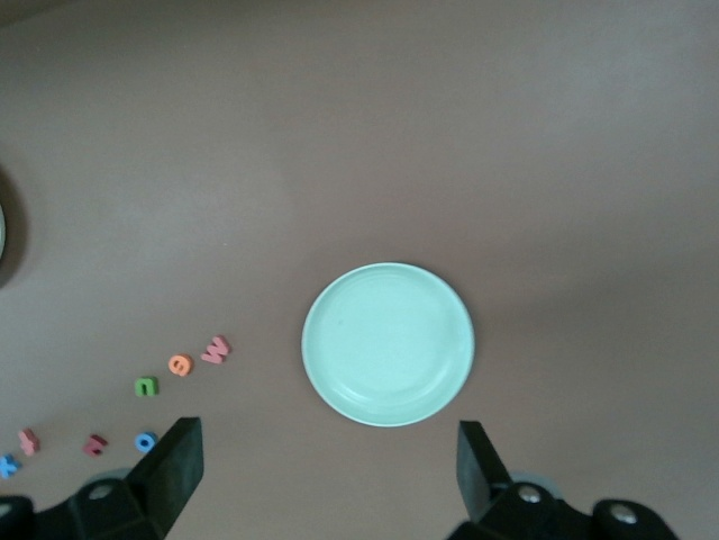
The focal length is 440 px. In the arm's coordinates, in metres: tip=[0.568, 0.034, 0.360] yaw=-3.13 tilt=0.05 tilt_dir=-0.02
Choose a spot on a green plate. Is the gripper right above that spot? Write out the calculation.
Green plate: pixel (388, 344)
Where the gripper would land: (365, 287)
Gap right in the picture ≈ 0.026 m
Gap up in the picture ≈ -0.070 m
Picture right, in the arm's axes = (cos(yaw), sin(yaw)) = (cos(-3.13), sin(-3.13)) = (-1.000, -0.012)
Picture up, in the arm's axes = (-sin(yaw), cos(yaw)) = (0.012, -1.000)
Move = gap right × picture right + gap up × picture up = 0.026 × (-1.000, -0.012) + (-0.070) × (0.012, -1.000) = (-0.027, 0.070) m
Target = tip + move = (0.568, 0.034) + (-0.027, 0.070) = (0.541, 0.104) m
Length of the move = √((-0.027)² + 0.070²) = 0.075 m
Lined up (within 0.02 m)? 0.075 ≥ 0.02, so no
